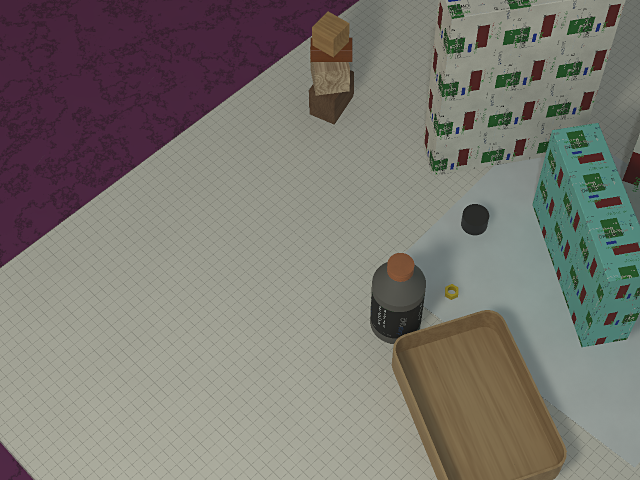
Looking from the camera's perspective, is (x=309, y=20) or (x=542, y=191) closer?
(x=542, y=191)

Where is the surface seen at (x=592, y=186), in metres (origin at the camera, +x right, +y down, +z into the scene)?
(0.309, -0.061, 1.266)

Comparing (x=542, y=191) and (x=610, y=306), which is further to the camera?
(x=542, y=191)

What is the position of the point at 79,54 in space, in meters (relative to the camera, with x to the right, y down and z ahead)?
(-0.523, -0.403, 2.428)

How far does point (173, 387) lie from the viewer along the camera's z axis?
4.314ft

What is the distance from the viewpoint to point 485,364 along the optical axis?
1.321 metres

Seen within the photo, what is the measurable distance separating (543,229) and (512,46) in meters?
0.255

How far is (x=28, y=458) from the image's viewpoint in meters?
1.270

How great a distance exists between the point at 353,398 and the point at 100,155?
3.771 feet

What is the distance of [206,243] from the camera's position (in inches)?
55.93

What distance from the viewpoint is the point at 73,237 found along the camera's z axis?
56.22 inches

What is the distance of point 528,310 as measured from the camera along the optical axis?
1363 millimetres

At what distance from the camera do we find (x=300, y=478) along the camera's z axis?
1.253 meters

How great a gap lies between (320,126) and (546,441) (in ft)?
1.720

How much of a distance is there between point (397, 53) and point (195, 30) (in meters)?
0.975

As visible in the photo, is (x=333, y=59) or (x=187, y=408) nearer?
(x=187, y=408)

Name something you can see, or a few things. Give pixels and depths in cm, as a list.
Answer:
- block (330, 34): 140.1 cm
- tray (476, 402): 129.6 cm

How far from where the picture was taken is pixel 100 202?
145.6 cm
